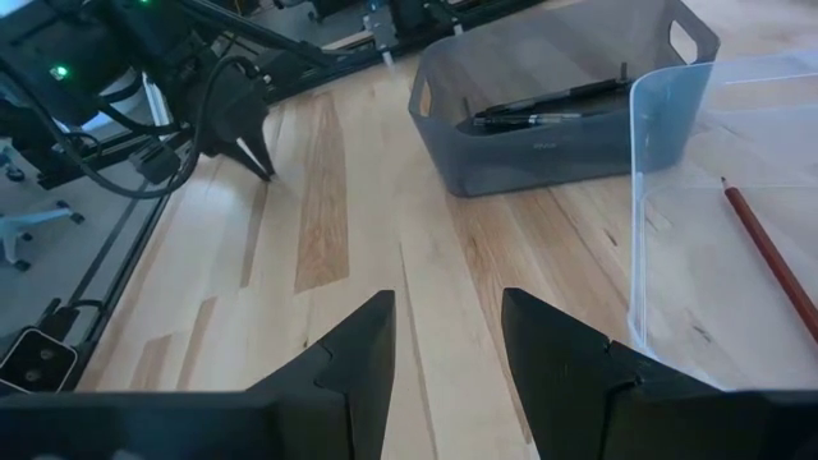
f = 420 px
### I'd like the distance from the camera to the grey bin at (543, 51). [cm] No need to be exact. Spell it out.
forty centimetres

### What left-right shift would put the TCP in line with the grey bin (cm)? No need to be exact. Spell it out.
right twelve centimetres

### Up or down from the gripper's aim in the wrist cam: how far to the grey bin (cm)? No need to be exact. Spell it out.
up eight centimetres

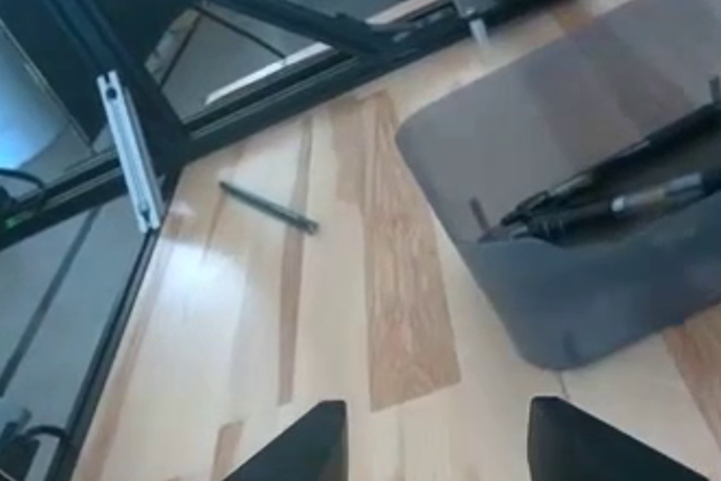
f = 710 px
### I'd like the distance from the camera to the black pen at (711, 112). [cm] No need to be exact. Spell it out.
thirty-eight centimetres

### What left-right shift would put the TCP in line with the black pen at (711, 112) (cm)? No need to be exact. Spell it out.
right seventeen centimetres

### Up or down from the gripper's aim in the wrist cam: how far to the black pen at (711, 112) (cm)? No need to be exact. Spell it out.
up two centimetres

